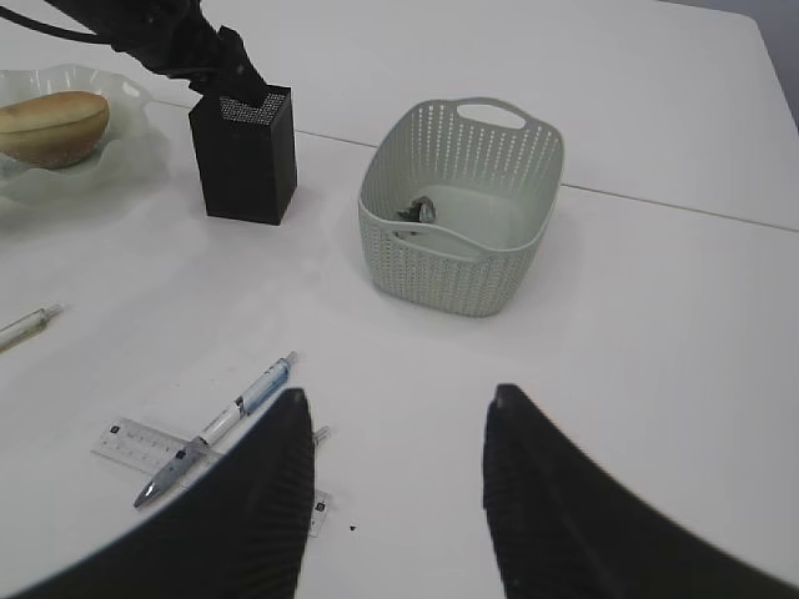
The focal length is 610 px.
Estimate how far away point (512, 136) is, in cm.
60.6
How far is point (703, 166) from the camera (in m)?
0.714
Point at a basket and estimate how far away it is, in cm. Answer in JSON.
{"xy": [490, 177], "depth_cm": 63.8}
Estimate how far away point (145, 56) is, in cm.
43.1
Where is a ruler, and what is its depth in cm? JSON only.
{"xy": [137, 446], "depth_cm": 40.8}
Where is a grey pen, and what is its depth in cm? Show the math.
Pixel: (270, 381)
Edges: (134, 506), (296, 358)
Size in pixels = √((296 − 134)² + (506 − 358)²) = 219 px
Actual size ≈ 14.8 cm
Depth = focal length × actual size / size in pixels = 610 × 14.8 / 219 = 41.2 cm
